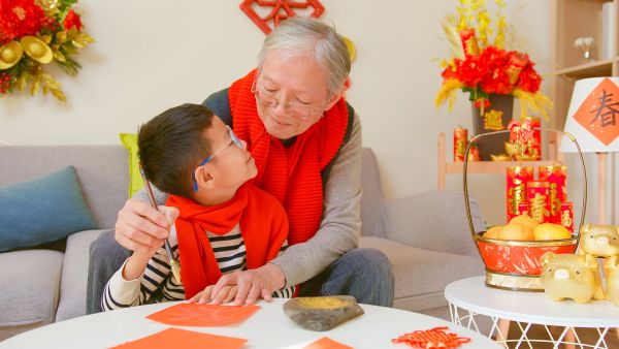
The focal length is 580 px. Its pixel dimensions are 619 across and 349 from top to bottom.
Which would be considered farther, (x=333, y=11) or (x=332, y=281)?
(x=333, y=11)

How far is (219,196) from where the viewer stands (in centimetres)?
125

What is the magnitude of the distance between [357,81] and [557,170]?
1470mm

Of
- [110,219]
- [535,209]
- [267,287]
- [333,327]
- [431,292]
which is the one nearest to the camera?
[333,327]

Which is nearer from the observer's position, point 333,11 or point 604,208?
point 604,208

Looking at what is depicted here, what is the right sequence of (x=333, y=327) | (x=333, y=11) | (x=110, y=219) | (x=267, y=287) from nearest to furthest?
(x=333, y=327)
(x=267, y=287)
(x=110, y=219)
(x=333, y=11)

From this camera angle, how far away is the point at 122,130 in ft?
8.54

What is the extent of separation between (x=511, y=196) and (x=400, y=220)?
86cm

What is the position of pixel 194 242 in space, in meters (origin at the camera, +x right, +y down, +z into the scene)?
(-0.24, 0.14, 1.19)

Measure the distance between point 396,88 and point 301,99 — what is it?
1849 mm

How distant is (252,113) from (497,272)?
0.68 meters

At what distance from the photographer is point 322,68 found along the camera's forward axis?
1294 mm

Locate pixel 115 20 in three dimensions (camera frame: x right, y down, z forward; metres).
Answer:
(-0.87, -0.69, 2.57)

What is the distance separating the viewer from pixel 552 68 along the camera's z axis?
10.7ft

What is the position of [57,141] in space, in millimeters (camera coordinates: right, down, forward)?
(-1099, -142, 2510)

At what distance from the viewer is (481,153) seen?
107 inches

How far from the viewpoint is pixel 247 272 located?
3.64 ft

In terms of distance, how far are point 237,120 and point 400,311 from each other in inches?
26.0

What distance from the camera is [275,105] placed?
130 centimetres

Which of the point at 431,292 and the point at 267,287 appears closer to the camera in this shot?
the point at 267,287

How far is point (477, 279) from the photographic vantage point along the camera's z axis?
136cm

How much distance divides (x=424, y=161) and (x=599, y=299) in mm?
2007

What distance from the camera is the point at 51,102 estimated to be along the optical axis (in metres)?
2.49
